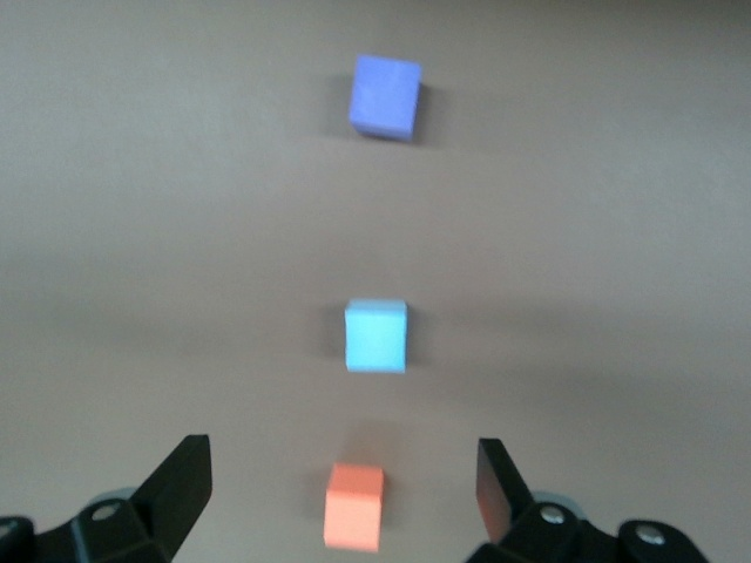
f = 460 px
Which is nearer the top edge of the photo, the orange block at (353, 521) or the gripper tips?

The gripper tips

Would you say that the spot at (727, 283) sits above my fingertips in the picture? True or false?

True

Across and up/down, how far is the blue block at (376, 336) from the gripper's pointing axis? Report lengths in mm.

right: 11, down: 30

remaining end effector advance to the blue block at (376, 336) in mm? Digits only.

303

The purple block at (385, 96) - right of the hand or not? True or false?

True

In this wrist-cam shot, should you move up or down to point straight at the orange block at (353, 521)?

down

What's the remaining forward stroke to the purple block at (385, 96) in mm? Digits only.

280

